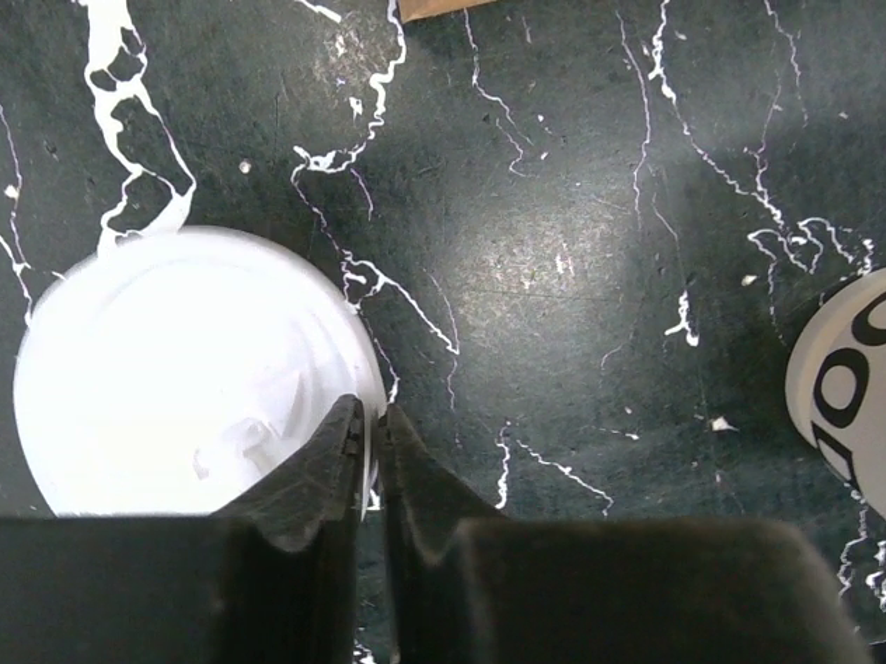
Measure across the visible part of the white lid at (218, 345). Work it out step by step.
True span: about 9.6 cm
Endpoints: (27, 456), (328, 282)
Apparent span = sqrt((328 - 27)^2 + (456 - 282)^2) = 348 px
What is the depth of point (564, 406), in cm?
17.4
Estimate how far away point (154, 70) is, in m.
0.147
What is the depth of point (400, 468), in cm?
9.8
